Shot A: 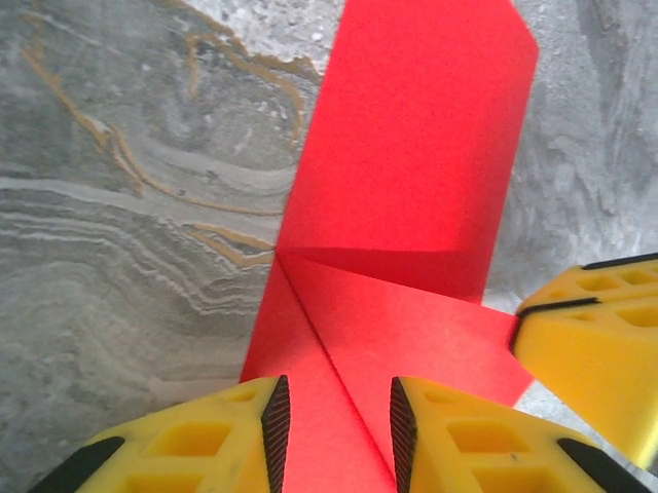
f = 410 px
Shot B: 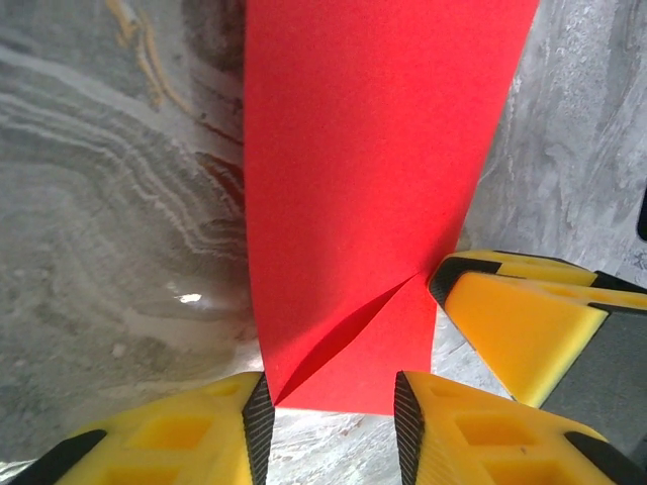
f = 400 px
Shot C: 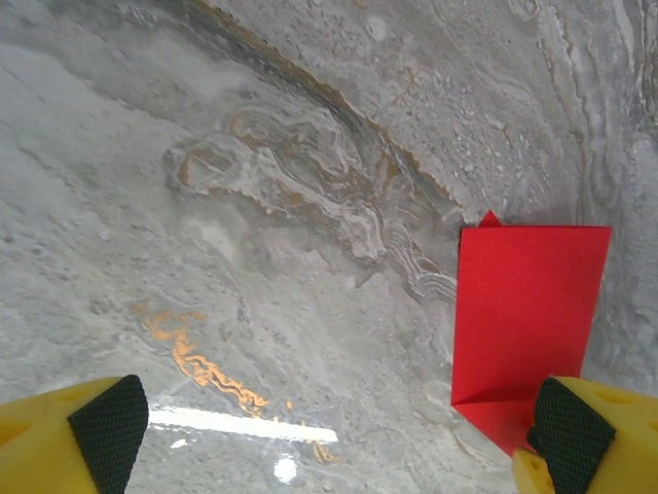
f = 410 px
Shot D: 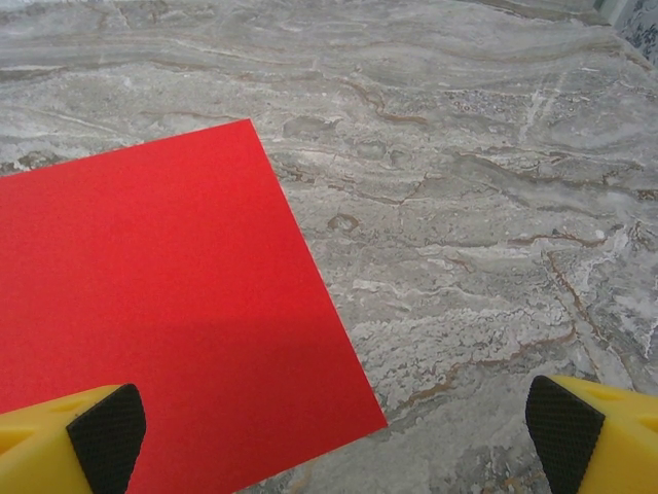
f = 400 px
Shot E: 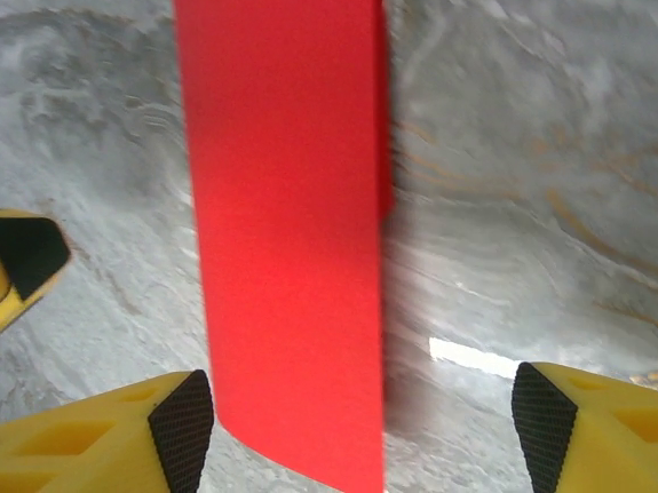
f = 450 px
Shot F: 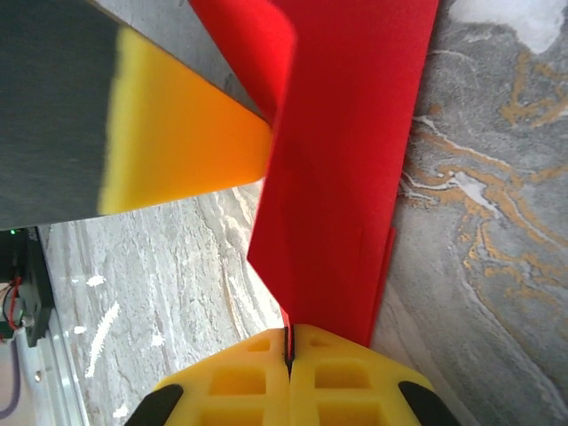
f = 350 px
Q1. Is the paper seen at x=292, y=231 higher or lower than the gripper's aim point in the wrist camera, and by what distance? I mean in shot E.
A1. Looks like 0.2 cm up.

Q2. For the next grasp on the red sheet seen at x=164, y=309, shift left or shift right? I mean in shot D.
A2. Going by the photo, left.

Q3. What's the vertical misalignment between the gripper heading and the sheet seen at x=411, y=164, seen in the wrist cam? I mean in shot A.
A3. Move 4.2 cm up.

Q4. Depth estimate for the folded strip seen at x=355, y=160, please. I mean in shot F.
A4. The folded strip seen at x=355, y=160 sits about 7.9 cm away.

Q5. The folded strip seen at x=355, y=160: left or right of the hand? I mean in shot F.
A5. The folded strip seen at x=355, y=160? right.

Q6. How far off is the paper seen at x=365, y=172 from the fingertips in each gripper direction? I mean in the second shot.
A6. It needs 0.7 cm to the right, 4.6 cm up and 2.5 cm forward.

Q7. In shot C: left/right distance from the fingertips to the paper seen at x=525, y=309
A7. 11.1 cm to the right or so.

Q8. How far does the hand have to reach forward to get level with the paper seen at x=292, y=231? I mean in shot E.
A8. Estimated 6.8 cm.

